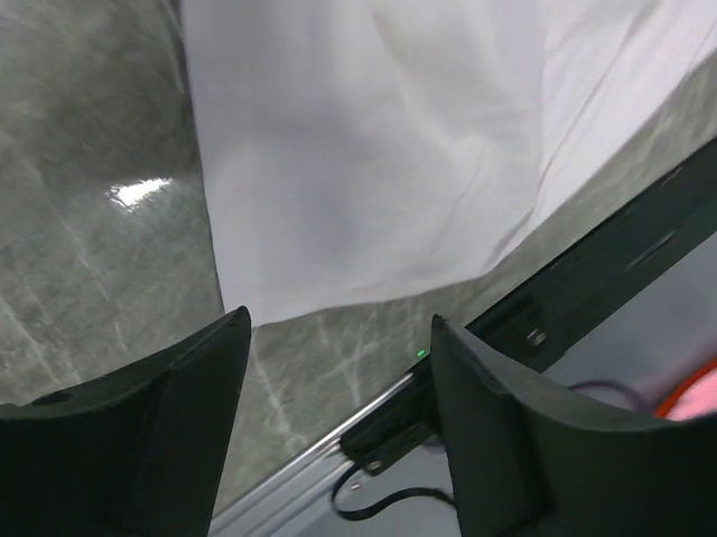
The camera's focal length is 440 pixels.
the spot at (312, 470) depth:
356 mm
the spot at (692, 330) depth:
554 mm
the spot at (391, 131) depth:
231 mm
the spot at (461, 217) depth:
284 mm
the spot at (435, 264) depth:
296 mm
